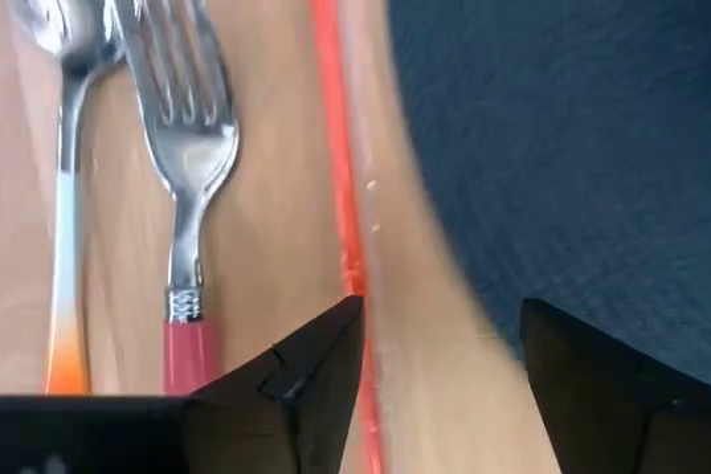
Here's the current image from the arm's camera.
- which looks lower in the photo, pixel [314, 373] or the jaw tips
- Pixel [314, 373]
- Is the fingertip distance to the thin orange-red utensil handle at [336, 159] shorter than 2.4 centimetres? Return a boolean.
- False
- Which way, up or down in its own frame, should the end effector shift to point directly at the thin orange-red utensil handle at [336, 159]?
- Up
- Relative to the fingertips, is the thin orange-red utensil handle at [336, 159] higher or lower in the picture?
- Higher
